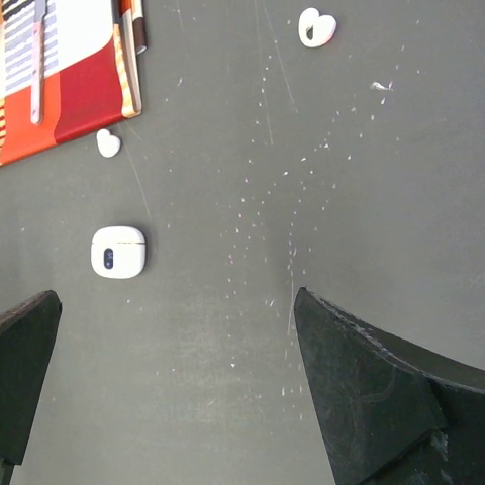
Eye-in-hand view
Input: Where does the white charging case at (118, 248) sit laterally compared with the fingertips?
Output: 5.3 centimetres to the left
Input: please estimate depth for the white charging case
Output: roughly 33.6 centimetres
